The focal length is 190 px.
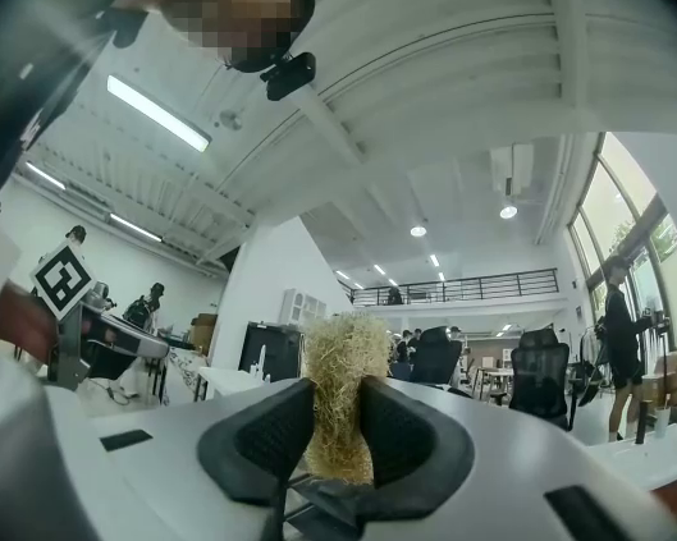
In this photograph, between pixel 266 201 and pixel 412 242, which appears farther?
pixel 412 242

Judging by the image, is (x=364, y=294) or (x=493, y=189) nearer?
(x=493, y=189)

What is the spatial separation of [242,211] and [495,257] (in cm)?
667.7

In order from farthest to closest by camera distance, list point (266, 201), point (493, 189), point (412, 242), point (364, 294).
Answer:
point (364, 294), point (412, 242), point (493, 189), point (266, 201)

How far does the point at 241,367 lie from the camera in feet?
6.25

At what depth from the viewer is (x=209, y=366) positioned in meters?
1.81

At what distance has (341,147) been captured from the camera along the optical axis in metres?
1.47

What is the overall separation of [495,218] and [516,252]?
4.494 ft

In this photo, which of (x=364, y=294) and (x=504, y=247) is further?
(x=364, y=294)

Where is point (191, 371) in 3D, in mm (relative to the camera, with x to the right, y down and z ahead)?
(-1643, 1103, 1682)

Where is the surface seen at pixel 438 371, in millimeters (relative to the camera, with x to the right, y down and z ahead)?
(785, 786, 1301)

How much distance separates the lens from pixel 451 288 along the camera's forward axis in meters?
5.61

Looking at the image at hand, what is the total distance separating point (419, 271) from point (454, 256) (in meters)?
1.30

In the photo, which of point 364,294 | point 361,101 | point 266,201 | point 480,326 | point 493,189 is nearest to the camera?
point 361,101

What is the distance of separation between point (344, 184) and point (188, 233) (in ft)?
11.64

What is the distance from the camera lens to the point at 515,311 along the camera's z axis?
4211 mm

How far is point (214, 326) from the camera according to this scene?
2.48 meters

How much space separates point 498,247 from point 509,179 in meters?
2.42

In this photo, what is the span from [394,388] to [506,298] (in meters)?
6.50

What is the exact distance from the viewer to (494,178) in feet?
11.63

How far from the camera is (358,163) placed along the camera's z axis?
62.95 inches

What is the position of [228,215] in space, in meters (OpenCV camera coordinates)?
(-1.537, -0.784, 2.470)

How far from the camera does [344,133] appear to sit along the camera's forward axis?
4.781ft
